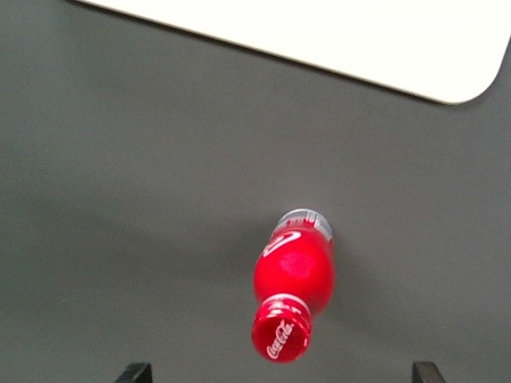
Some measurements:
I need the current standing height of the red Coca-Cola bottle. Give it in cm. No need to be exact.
16
